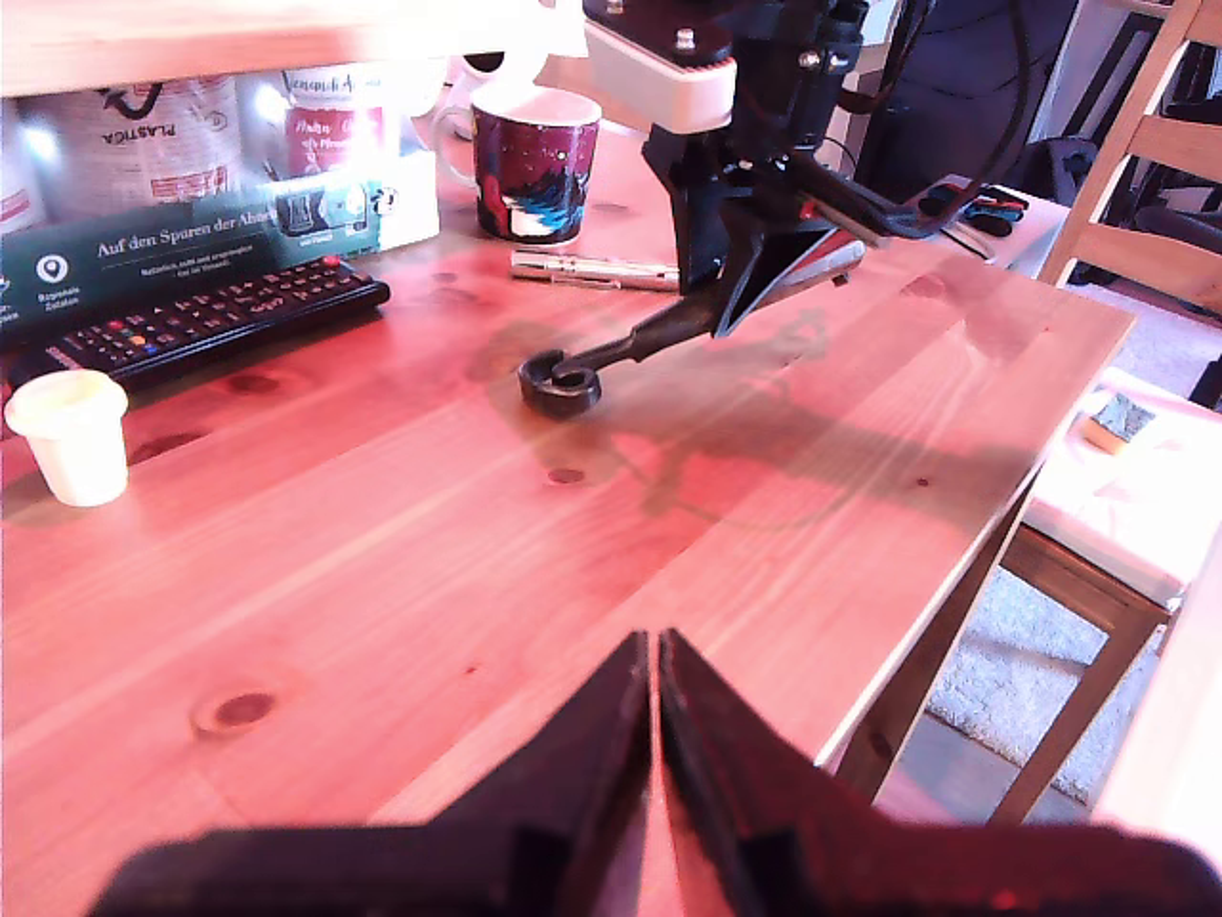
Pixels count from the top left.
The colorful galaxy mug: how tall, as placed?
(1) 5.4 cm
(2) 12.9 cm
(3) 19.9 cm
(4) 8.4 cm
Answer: (4)
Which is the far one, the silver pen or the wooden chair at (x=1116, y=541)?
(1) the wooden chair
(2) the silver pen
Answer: (1)
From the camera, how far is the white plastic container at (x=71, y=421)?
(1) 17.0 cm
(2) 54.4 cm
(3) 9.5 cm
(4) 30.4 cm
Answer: (4)
